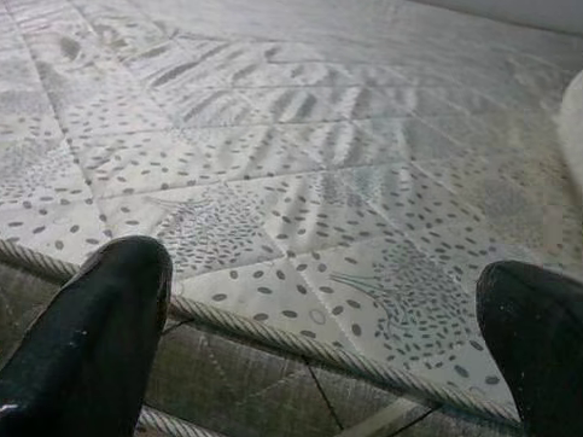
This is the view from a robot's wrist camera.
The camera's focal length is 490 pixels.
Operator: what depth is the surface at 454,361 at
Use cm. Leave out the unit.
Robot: 27.2
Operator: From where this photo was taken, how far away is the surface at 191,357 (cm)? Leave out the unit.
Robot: 26.9
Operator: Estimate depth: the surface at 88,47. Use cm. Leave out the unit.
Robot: 61.7
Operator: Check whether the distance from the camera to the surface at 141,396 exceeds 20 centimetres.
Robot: No
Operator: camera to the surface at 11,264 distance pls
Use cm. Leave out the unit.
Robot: 28.8
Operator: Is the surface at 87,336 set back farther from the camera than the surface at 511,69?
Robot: No
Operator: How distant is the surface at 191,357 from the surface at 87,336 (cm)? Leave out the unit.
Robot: 21.5
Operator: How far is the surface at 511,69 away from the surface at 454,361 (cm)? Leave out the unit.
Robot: 78.5
